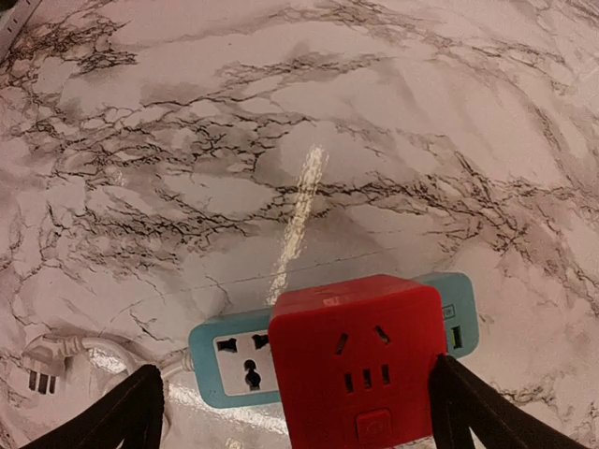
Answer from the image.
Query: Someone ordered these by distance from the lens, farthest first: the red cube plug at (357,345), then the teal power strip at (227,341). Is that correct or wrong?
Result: Wrong
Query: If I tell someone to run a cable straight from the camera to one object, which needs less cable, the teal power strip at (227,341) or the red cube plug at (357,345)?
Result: The red cube plug
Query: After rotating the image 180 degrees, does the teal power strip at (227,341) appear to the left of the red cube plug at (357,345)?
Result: No
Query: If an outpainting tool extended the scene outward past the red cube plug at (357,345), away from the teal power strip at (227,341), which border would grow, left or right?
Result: Right
